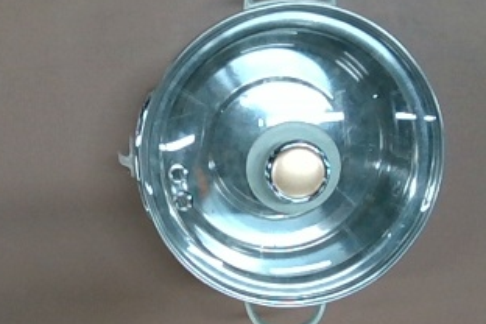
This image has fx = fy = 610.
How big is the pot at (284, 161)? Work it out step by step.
Physical span ≈ 24.0 cm
Edge pixels: (180, 261), (397, 44)
Span in the image = sqrt((397 - 180)^2 + (261 - 44)^2) = 307 px
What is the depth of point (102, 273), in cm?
63.9
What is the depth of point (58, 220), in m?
0.627
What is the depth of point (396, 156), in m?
0.510
